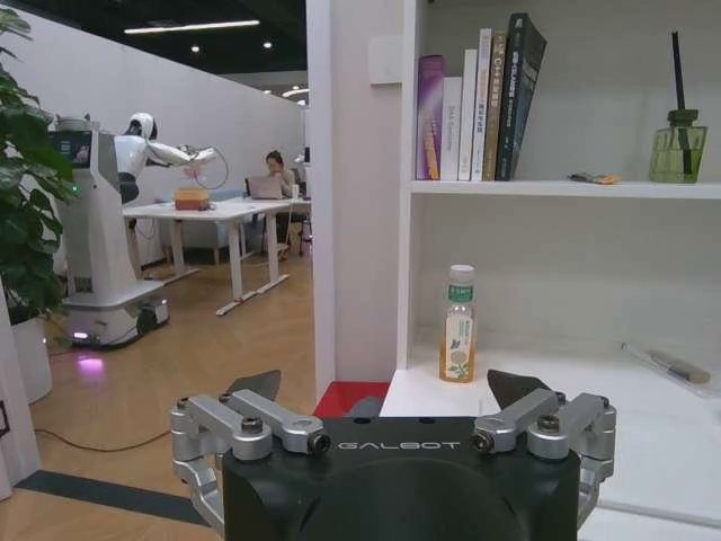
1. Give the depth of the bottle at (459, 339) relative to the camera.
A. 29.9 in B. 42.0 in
A
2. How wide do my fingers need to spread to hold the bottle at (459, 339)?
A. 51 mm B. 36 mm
A
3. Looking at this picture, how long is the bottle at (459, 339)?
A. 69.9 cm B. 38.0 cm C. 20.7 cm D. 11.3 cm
C
